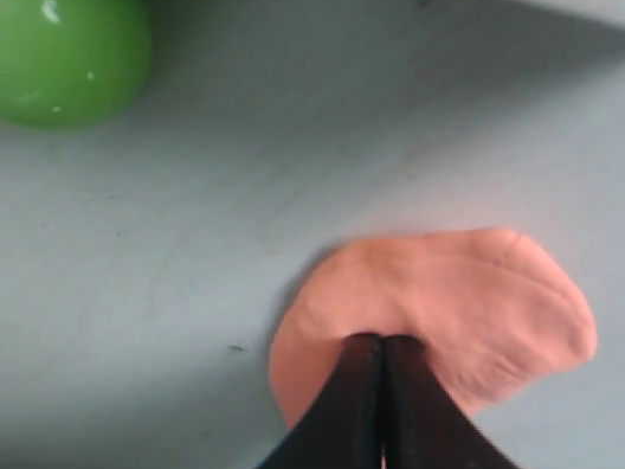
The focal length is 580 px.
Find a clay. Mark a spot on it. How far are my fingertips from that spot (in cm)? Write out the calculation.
Where the fingertips would meet: pixel (384, 380), depth ≈ 12.0 cm
Clay: pixel (501, 321), depth ≈ 11.2 cm
Ahead = object depth - fingertip depth = 11.2 - 12.0 = -0.8 cm
Right of the fingertips ≈ 2.2 cm
Down from the fingertips ≈ -1.4 cm
Straight-line distance = sqrt(ahead^2 + right^2 + down^2) = sqrt((-0.8)^2 + 2.2^2 + (-1.4)^2) = 2.7 cm
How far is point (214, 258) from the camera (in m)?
0.121
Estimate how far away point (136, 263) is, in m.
0.122
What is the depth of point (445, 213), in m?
0.115
